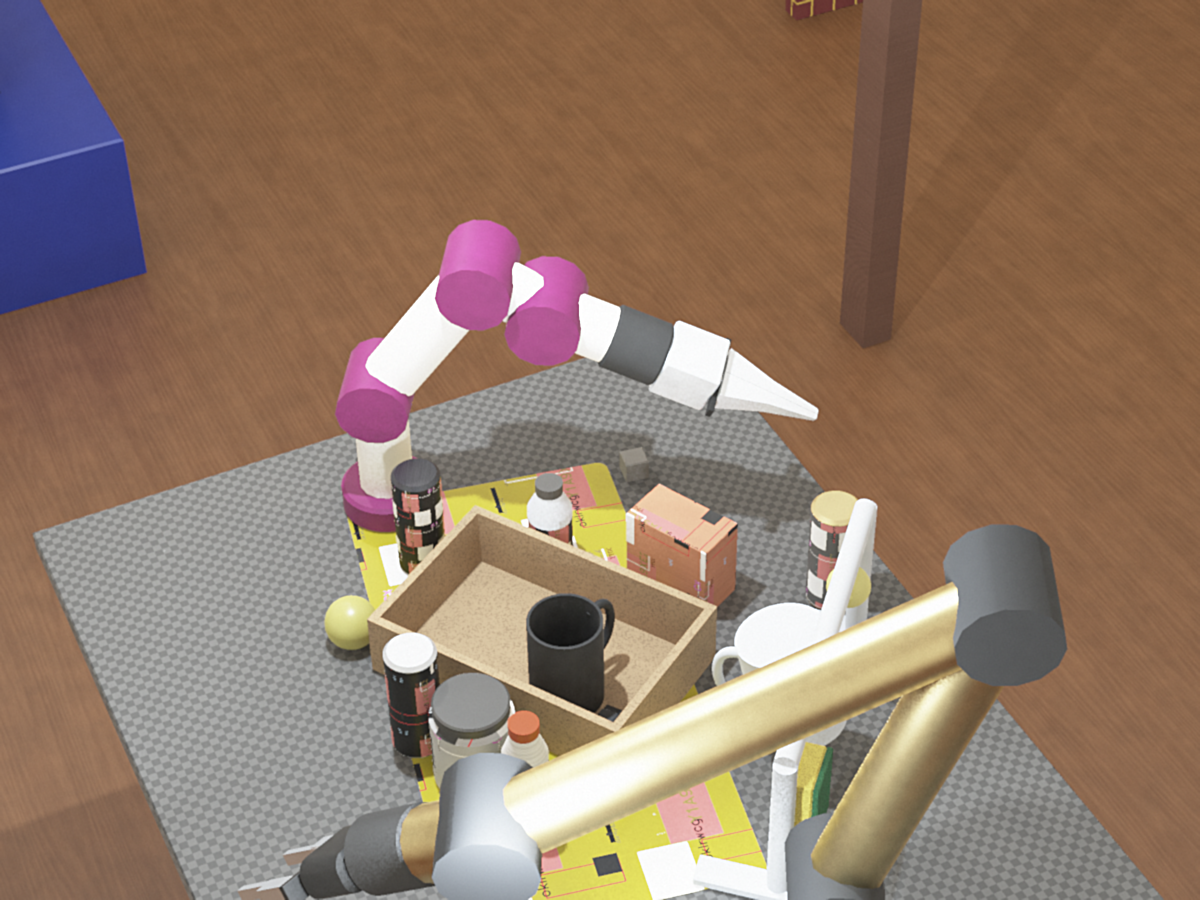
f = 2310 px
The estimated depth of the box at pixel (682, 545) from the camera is 2.42 m.
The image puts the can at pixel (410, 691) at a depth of 2.26 m.
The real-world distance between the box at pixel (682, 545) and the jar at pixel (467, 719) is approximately 0.33 m.
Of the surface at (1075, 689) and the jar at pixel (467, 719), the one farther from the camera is the surface at (1075, 689).
